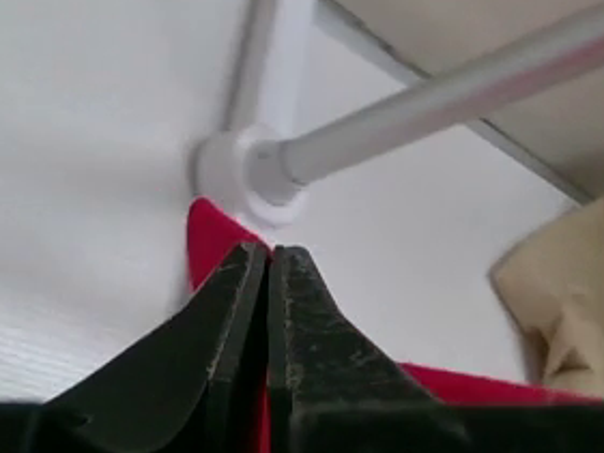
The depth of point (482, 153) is 650 mm.
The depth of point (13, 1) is 391 mm.
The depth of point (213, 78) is 469 mm.
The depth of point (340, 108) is 542 mm.
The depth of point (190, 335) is 100 mm.
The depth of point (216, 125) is 461 mm.
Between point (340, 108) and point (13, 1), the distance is 223 mm.
